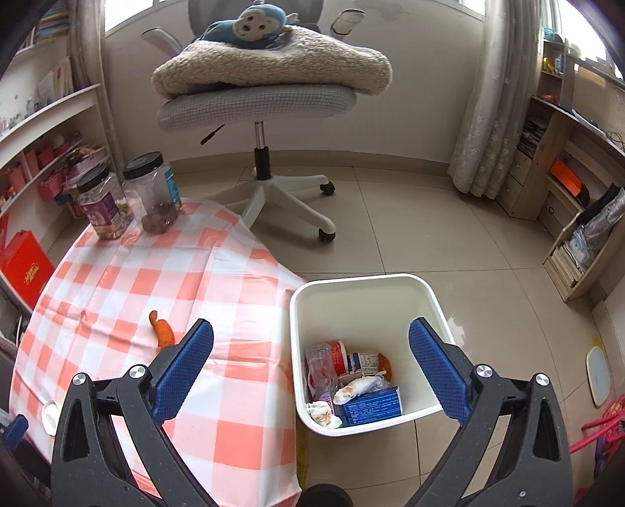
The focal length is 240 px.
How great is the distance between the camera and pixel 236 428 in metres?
0.211

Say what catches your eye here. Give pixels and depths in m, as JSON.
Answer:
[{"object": "white bin", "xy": [363, 285], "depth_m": 0.373}]

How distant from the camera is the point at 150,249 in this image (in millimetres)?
409

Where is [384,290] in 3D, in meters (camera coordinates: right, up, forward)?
(0.119, -0.058, 0.381)

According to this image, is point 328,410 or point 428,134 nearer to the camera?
point 328,410

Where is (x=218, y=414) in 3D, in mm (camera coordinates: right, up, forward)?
(-111, -188, 221)

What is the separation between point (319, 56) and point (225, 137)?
93.4 centimetres

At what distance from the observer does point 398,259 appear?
2.530 feet

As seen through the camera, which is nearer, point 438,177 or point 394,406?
point 394,406

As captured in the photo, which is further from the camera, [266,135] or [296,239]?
[266,135]

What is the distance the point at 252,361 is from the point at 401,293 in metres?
0.259

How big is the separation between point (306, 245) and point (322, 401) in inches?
20.75

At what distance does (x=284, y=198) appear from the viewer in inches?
31.08

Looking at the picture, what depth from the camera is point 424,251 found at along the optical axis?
2.637ft

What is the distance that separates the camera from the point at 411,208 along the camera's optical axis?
3.263ft

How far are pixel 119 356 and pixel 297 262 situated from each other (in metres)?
0.572

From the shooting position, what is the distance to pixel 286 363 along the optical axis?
290 millimetres

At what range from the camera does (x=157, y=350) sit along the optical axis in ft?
0.878
